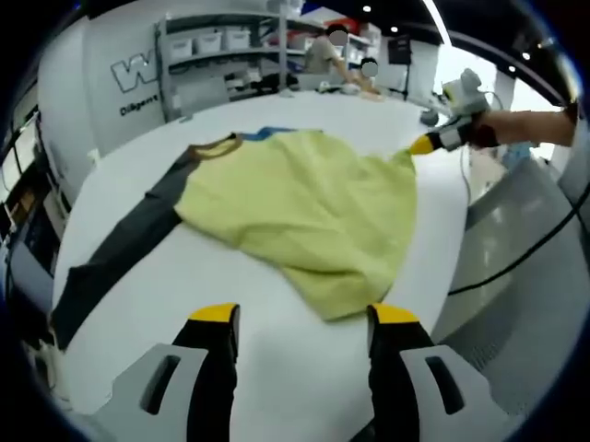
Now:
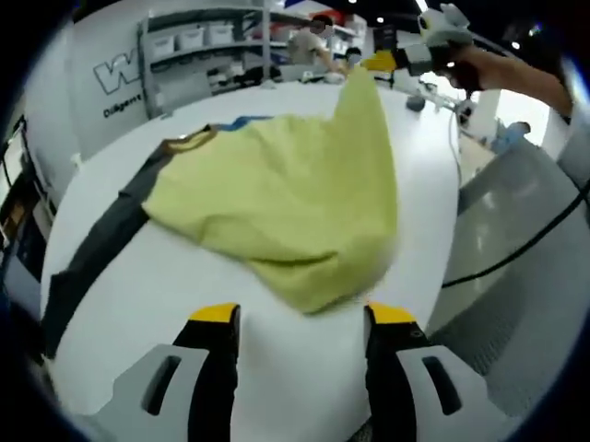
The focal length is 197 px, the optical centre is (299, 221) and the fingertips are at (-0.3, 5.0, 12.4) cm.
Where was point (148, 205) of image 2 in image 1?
[181, 209]
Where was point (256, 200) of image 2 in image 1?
[289, 210]
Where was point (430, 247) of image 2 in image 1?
[439, 259]
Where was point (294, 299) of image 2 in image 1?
[321, 306]
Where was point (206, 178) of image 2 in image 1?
[237, 185]
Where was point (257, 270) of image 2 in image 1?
[291, 277]
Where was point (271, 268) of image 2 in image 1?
[303, 276]
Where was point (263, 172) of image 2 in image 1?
[290, 184]
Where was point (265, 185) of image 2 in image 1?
[294, 198]
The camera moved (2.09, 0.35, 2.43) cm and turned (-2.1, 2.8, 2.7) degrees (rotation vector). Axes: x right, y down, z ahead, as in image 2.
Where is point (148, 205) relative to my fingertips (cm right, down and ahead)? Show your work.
Same point in image 1: (181, 209)
Lens distortion: too large to triangulate
Depth: about 20.5 cm
Right of the camera: about -20.1 cm
Down from the camera: about -2.1 cm
From the fingertips = (right, down, depth) - fingertips = (-20.1, -2.1, 20.5) - (-0.3, 5.0, 12.4) = (-19.8, -7.1, 8.1) cm
If I closed now, would that point be between the fingertips? no
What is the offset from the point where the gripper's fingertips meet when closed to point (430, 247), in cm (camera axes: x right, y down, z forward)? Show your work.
Same point in image 1: (439, 259)
Lens distortion: too large to triangulate
Depth: about 18.2 cm
Right of the camera: about 14.4 cm
Down from the camera: about 2.8 cm
From the fingertips = (right, down, depth) - fingertips = (14.4, 2.8, 18.2) - (-0.3, 5.0, 12.4) = (14.7, -2.2, 5.8) cm
If I closed now, would that point be between the fingertips? no
